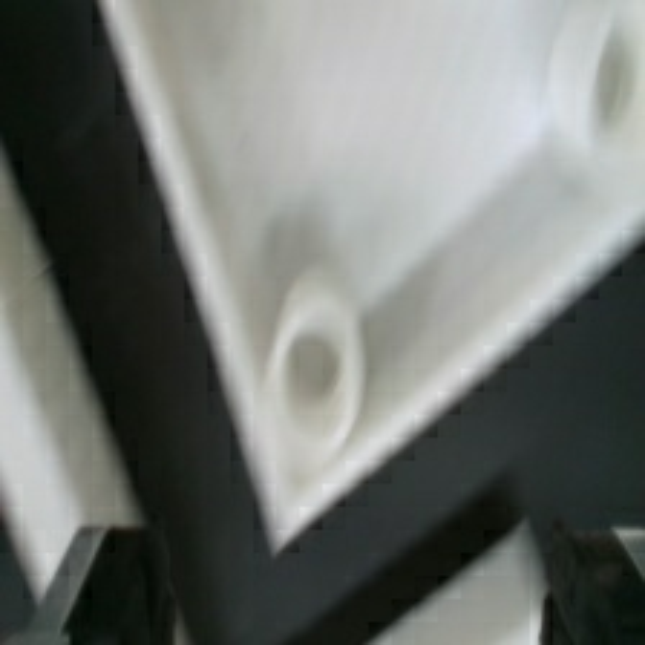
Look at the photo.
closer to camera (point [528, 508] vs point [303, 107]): point [303, 107]
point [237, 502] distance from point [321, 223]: 0.078 m
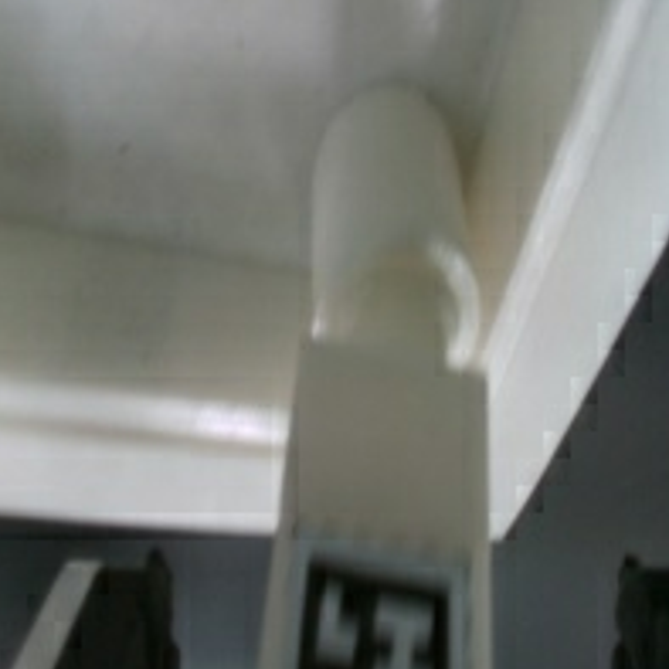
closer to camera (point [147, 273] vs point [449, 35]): point [449, 35]
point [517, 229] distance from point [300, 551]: 0.050 m
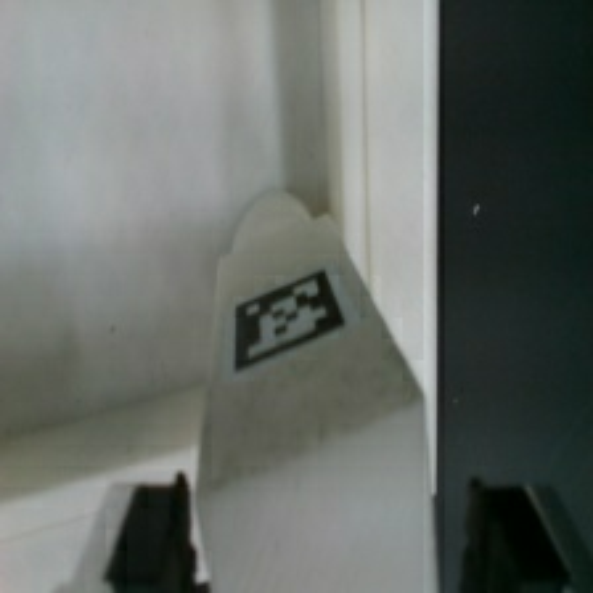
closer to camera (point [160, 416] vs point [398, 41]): point [398, 41]
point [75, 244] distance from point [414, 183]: 0.104 m
